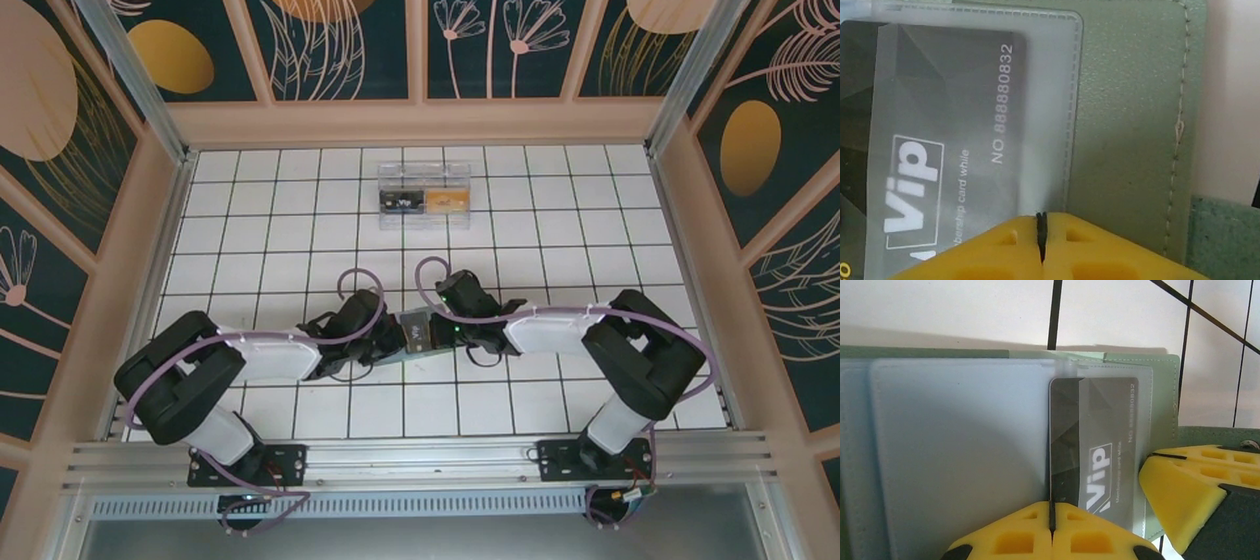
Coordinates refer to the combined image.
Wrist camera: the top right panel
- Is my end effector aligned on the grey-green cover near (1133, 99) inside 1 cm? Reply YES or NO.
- NO
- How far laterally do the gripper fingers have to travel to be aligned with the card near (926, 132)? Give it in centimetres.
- Something like 2.8 cm left.
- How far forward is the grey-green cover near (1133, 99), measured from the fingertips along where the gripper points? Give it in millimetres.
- It's 9 mm.
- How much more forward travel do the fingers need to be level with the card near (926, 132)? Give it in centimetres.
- Around 1.9 cm forward.
